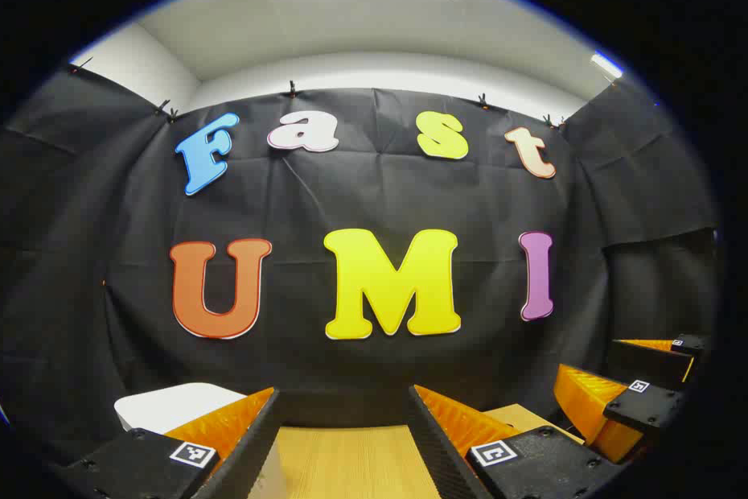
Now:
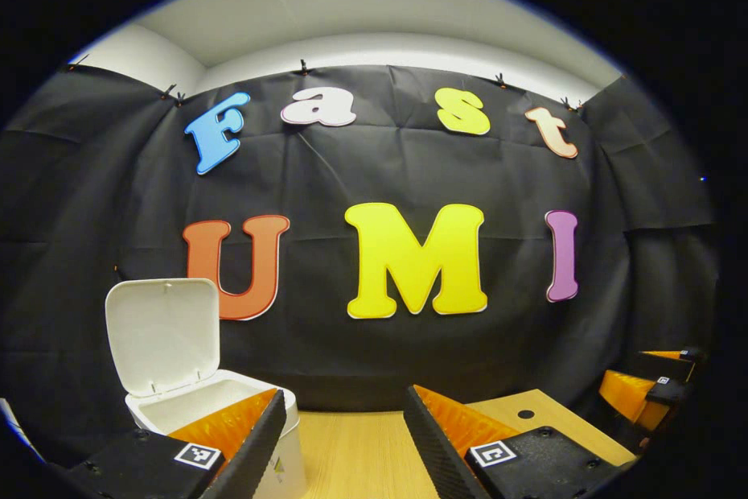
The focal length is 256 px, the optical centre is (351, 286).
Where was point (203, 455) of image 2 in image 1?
on the gripper
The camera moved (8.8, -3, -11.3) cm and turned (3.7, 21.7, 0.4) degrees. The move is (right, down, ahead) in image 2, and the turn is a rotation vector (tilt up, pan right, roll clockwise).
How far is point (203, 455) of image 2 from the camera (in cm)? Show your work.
In image 1: it moves with the camera, so can't triangulate
Depth by eye ≈ 5.9 cm
